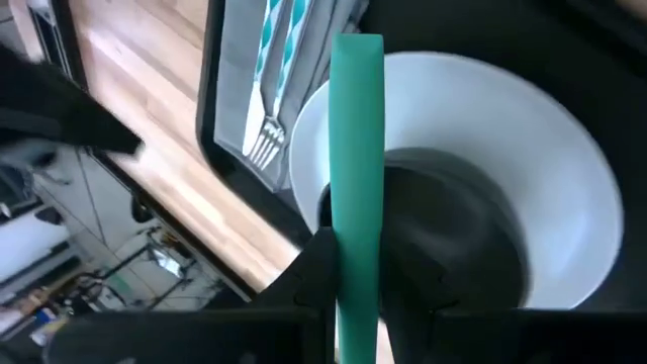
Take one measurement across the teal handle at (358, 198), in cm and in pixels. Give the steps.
True size ≈ 1.4 cm
Endpoints: (331, 198), (382, 198)
Size in the image = 382 - 331 = 51 px
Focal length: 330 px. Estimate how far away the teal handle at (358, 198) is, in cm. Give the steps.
Distance from the camera = focal length × true size / size in the image = 330 × 1.4 / 51 = 9.1 cm
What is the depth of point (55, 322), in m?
2.511
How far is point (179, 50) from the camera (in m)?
0.374
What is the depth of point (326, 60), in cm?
25.2
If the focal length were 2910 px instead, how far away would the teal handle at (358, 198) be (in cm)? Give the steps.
Distance from the camera = focal length × true size / size in the image = 2910 × 1.4 / 51 = 79.9 cm
